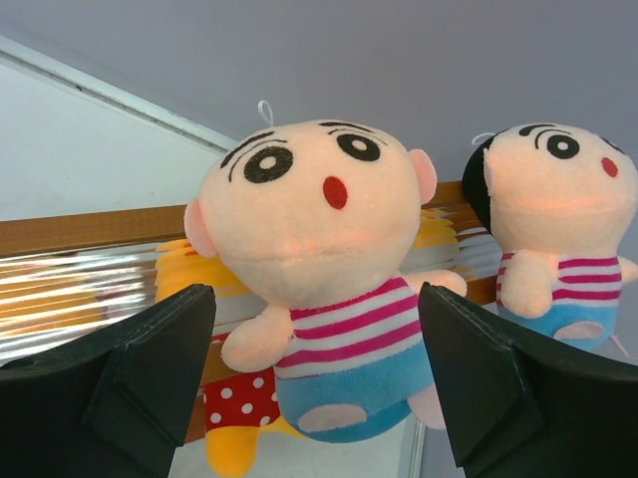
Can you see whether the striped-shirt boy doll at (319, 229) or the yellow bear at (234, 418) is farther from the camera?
The yellow bear
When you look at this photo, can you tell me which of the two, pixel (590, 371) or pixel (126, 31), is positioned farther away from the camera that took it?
Pixel (126, 31)
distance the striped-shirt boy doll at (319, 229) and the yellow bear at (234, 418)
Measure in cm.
19.2 centimetres
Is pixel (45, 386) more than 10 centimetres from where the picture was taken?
No
